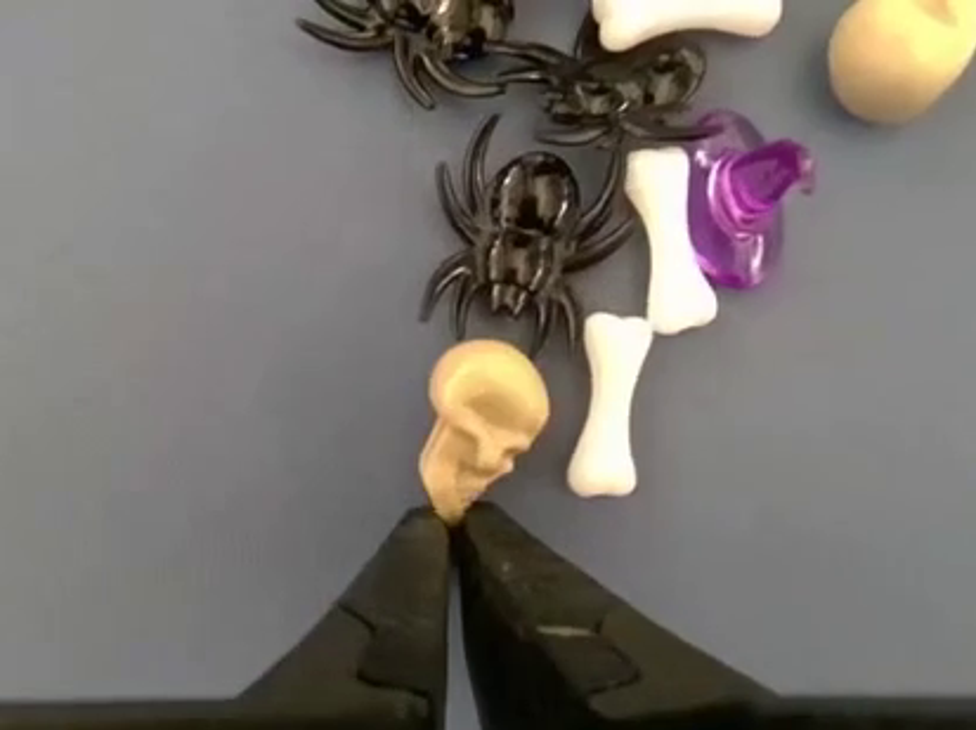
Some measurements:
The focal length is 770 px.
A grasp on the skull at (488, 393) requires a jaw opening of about 19 millimetres.
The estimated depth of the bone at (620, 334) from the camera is 104 millimetres.
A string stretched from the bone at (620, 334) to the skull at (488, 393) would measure 22 millimetres.
